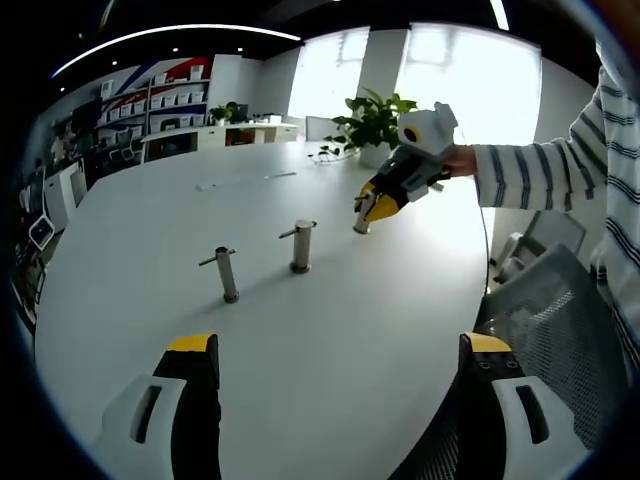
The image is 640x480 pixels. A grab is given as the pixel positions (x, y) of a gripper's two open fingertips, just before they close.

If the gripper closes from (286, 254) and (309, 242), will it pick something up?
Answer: No

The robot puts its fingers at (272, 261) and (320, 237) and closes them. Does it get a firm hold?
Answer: Yes

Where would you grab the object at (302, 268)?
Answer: [[289, 242], [312, 250]]

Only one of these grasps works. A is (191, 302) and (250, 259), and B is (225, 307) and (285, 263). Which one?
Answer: A

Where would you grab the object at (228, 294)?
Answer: [[184, 285], [258, 268]]

